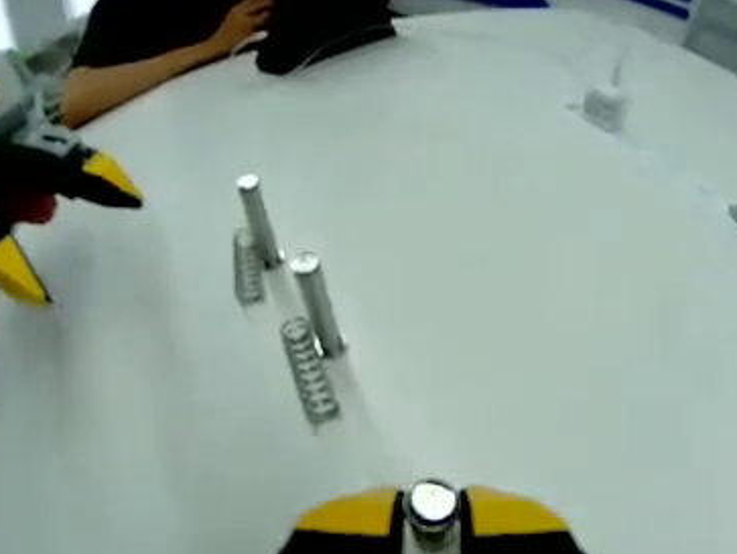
From the lens, the spot at pixel (74, 398) is about 19.9 cm away.
The spot at pixel (612, 364) lies at roughly 17.8 cm from the camera.
The actual distance between the spot at pixel (340, 106) and the spot at pixel (612, 364) is close to 35.2 cm.
Along the camera's viewing axis, the spot at pixel (374, 161) is 32.5 cm out.
